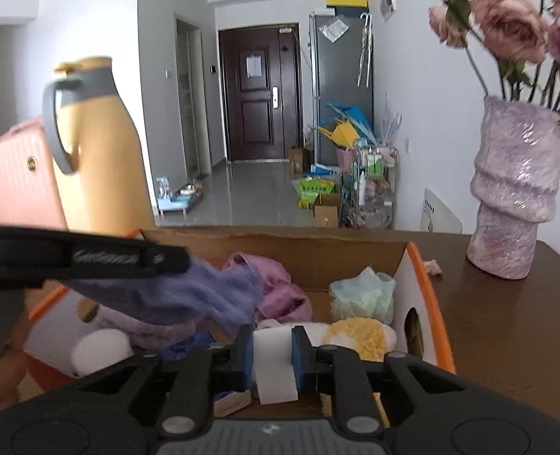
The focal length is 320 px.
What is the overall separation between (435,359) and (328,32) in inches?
115.96

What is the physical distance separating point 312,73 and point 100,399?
3.001 metres

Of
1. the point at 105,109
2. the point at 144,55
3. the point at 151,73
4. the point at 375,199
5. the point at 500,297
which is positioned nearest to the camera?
the point at 500,297

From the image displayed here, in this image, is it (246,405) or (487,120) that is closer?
(246,405)

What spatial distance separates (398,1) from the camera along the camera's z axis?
1428mm

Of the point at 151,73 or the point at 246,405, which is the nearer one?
the point at 246,405

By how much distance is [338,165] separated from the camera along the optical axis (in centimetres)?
284.2

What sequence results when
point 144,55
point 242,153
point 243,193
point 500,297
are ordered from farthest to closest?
1. point 242,153
2. point 243,193
3. point 144,55
4. point 500,297

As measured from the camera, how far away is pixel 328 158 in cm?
290.5

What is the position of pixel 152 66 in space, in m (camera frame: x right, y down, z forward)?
(-1.163, -1.530, 2.477)

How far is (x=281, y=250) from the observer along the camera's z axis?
33.9cm

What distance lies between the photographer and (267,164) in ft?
14.927

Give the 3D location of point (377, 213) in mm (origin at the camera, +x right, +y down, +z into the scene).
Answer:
(633, -98, 1974)

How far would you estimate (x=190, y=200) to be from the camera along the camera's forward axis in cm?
292.0

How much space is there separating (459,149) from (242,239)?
0.964 metres

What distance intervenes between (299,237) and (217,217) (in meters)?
2.494

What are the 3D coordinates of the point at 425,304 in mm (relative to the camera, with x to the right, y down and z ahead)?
(116, 59, 226)

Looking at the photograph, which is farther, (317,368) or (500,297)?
(500,297)

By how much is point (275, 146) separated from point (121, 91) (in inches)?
101.68

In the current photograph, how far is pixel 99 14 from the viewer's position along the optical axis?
2.034 metres

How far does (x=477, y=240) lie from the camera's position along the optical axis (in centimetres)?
39.0

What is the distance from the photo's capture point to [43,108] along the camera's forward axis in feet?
0.918

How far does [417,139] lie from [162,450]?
1.643 meters
